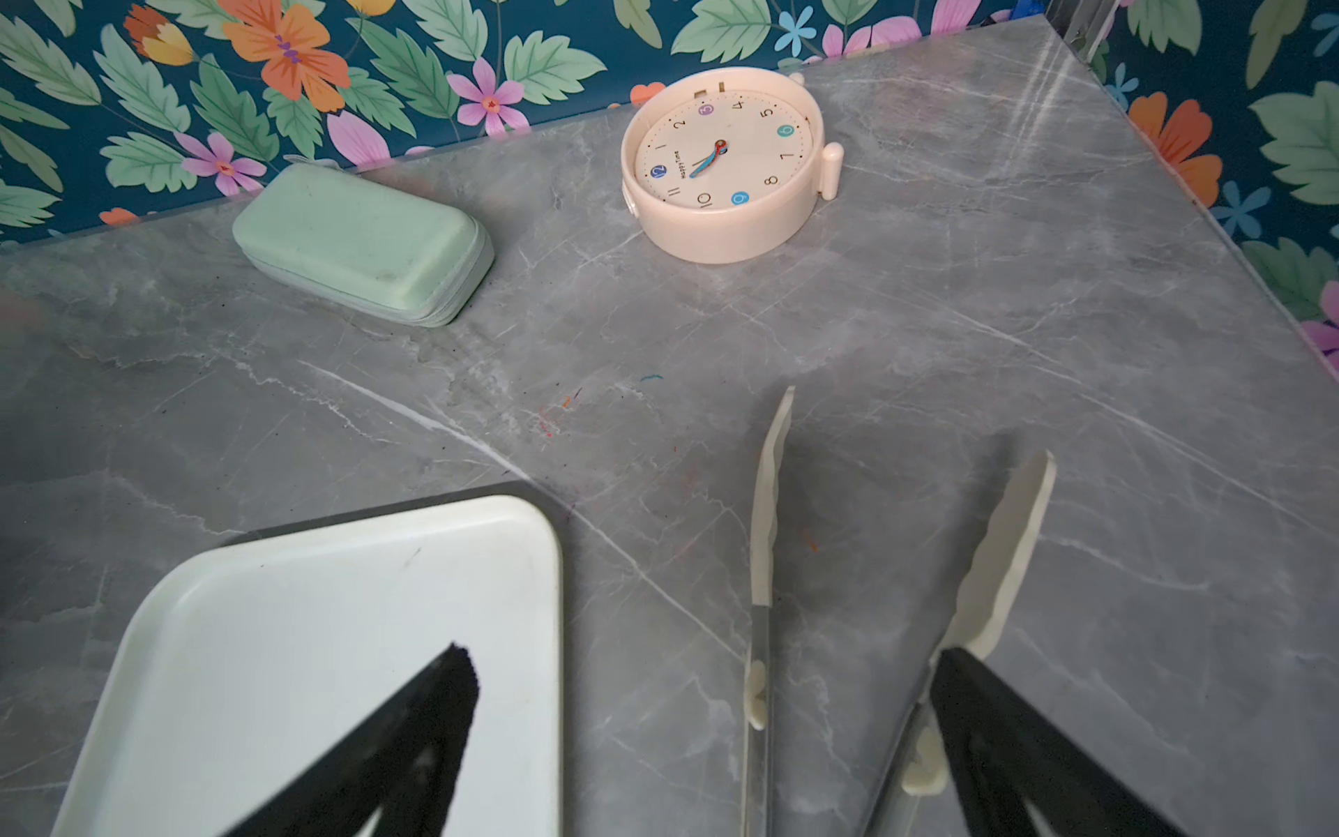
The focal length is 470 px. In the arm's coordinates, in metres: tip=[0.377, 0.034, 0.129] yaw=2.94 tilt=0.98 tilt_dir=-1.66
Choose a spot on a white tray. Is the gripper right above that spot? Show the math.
White tray: pixel (326, 616)
Where the gripper would land: (743, 677)
Error right in the image: about -0.203 m
Error up in the image: about 0.027 m
Image right, in the arm's axes = (cos(yaw), sin(yaw)) = (cos(2.94), sin(2.94)) = (-0.980, 0.200)
Image up, in the arm's axes = (-sin(yaw), cos(yaw)) = (-0.200, -0.980)
Move = error right * image right + error up * image up = -0.203 * (-0.980, 0.200) + 0.027 * (-0.200, -0.980) = (0.194, -0.067) m
Target = tip + move = (0.377, 0.034) + (0.194, -0.067) = (0.571, -0.033) m
Distance to move = sqrt(0.194^2 + (-0.067)^2) = 0.205 m
Lined up (within 0.02 m)? 0.205 >= 0.02, so no
